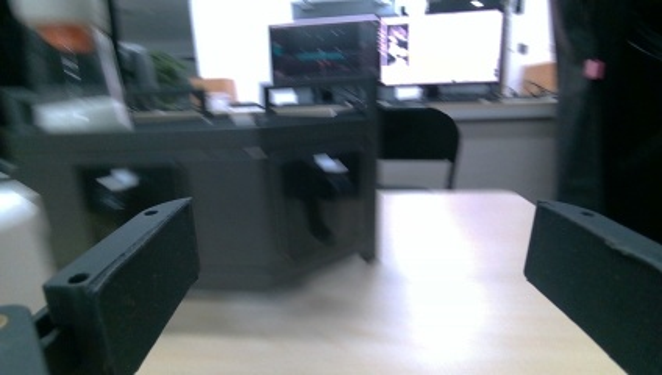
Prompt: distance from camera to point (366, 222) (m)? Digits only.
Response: 0.29

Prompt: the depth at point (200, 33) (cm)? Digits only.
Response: 400

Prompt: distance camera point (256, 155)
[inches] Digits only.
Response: 8

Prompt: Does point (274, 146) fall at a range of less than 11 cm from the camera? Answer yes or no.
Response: no

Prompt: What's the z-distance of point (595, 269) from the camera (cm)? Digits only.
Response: 7

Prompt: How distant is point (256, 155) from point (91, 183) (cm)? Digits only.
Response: 12

